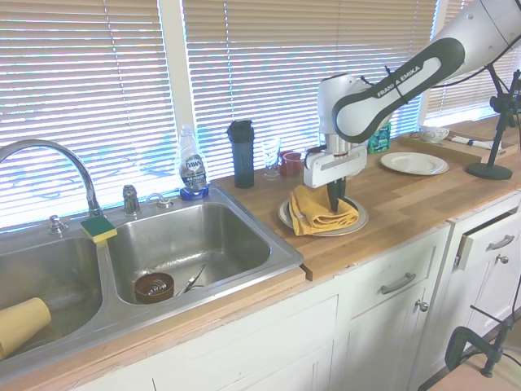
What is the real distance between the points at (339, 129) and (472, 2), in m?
0.301
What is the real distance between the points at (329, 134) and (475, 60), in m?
0.316
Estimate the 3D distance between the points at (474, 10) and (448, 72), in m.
0.103
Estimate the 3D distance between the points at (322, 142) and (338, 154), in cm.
5.0
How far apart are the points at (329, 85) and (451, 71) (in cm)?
25.4
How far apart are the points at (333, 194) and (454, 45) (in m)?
0.433
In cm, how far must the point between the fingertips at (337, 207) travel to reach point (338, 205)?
1.7
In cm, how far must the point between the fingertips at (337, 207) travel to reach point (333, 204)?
1.7
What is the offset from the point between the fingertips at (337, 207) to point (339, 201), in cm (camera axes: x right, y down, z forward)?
0.0, -1.6, -1.9
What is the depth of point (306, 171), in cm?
80.4
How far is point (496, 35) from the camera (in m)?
0.526
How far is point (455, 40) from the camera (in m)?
0.543
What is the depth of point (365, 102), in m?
0.628
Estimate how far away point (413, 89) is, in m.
0.583
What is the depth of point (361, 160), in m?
0.872
